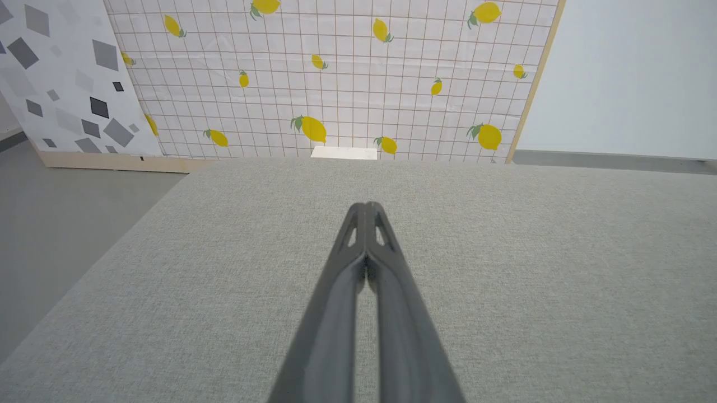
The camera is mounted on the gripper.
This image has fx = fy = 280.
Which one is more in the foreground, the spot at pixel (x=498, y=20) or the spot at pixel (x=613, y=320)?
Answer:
The spot at pixel (x=613, y=320).
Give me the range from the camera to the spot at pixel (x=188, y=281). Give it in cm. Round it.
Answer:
Roughly 24 cm.
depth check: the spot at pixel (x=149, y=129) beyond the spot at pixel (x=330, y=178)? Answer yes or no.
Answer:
Yes.
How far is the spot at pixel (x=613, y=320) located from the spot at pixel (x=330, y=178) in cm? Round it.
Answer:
Roughly 31 cm.
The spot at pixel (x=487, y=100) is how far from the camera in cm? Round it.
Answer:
Roughly 79 cm.
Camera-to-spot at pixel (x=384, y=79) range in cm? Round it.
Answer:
Roughly 78 cm.
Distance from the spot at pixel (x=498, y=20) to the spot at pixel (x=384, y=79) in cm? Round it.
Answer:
Roughly 32 cm.
